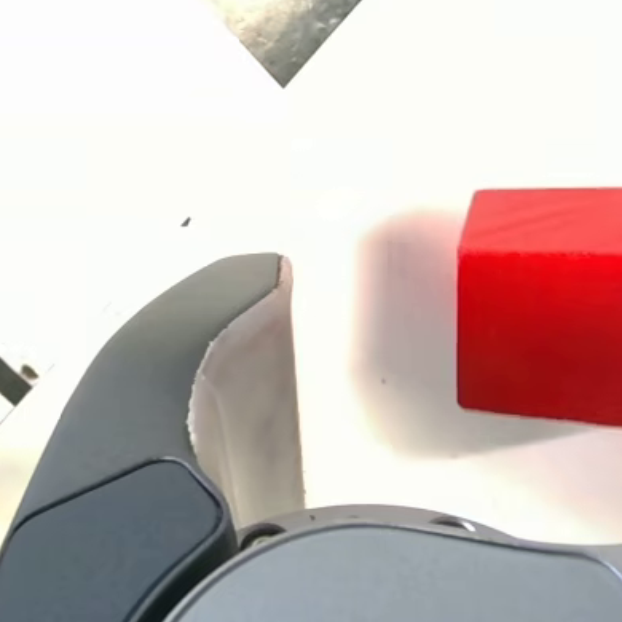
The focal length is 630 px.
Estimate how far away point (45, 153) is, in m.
0.200
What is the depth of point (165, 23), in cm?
16.5
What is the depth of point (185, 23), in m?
0.163
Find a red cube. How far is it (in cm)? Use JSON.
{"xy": [565, 303], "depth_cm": 12.0}
